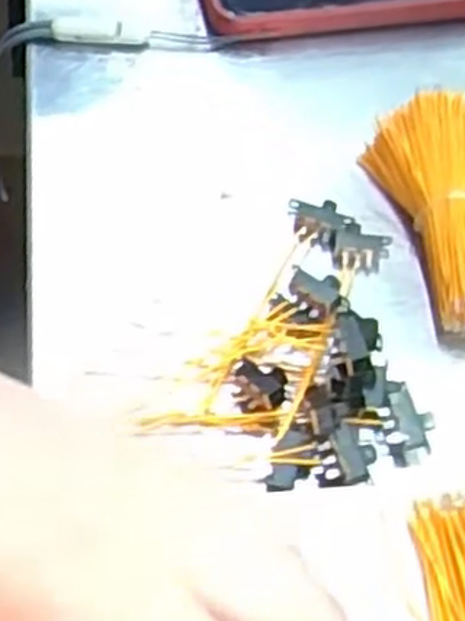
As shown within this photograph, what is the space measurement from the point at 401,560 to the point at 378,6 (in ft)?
0.70

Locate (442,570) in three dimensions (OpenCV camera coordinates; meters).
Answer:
(0.054, 0.067, 0.267)

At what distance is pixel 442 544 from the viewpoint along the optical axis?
26.9cm

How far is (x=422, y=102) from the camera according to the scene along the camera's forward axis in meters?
0.33

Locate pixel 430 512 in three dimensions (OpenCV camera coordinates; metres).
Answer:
(0.053, 0.053, 0.272)

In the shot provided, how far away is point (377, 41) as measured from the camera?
38.9 centimetres

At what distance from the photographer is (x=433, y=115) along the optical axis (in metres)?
0.33

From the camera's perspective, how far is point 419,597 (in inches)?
10.40

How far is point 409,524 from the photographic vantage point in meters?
0.27

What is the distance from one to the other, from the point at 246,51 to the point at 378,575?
205mm

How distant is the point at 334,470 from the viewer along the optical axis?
0.935ft

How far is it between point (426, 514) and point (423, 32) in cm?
20.7

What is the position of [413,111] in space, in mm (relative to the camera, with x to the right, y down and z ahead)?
(63, -69, 333)

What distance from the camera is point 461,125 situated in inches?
12.96

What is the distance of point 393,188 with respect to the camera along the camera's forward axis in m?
0.34
